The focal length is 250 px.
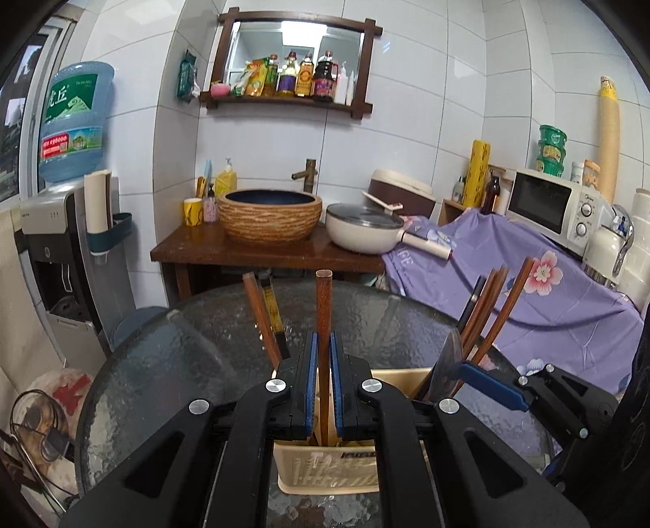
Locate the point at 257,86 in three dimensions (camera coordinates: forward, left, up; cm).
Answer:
(79.8, 28.1, 77.8)

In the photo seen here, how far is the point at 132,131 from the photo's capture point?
0.54 metres

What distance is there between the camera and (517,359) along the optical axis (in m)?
0.55

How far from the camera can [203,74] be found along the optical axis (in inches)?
29.70

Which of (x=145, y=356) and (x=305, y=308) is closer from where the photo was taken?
(x=145, y=356)

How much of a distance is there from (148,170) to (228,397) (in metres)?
0.75

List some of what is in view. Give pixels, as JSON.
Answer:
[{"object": "upright wooden chopstick", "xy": [324, 309]}]

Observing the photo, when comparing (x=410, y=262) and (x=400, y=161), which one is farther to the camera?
(x=400, y=161)

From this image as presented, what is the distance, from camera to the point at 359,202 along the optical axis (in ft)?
3.90

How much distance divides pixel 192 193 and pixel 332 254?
2.426 ft

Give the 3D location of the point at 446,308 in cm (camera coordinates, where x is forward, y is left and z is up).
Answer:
(74.2, -39.9, -11.5)

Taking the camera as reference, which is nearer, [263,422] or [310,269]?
[263,422]

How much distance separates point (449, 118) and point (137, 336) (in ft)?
5.05

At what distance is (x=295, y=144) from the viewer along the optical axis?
102.2 centimetres

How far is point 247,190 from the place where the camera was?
974 mm

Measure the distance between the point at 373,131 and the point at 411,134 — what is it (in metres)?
0.20

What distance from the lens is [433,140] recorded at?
1078mm

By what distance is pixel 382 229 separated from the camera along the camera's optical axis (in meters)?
0.78
